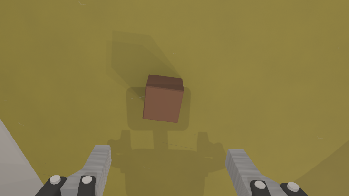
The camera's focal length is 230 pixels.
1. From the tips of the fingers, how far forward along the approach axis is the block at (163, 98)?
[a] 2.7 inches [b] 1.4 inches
a
